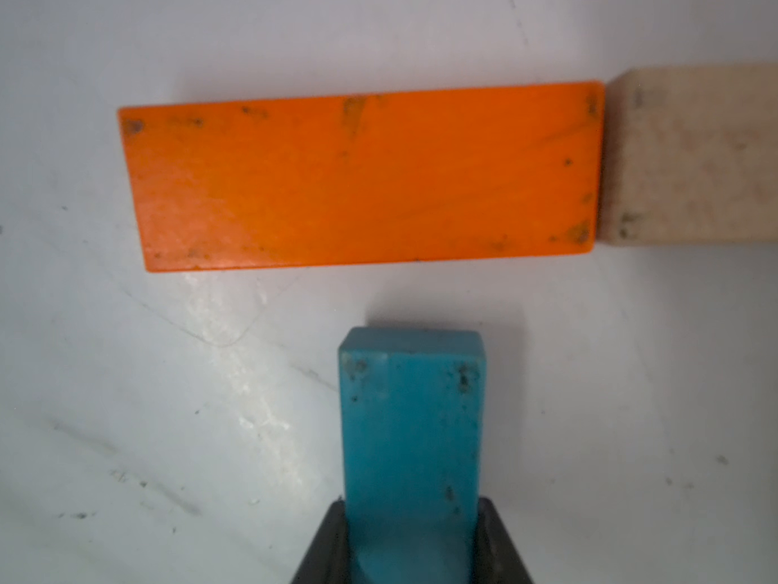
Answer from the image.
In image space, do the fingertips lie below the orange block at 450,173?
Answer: Yes.
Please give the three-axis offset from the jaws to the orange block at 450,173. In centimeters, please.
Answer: Should be 0.7 cm to the right, 7.8 cm up and 1.1 cm forward.
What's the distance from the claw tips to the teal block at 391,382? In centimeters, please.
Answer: Something like 4.5 cm.
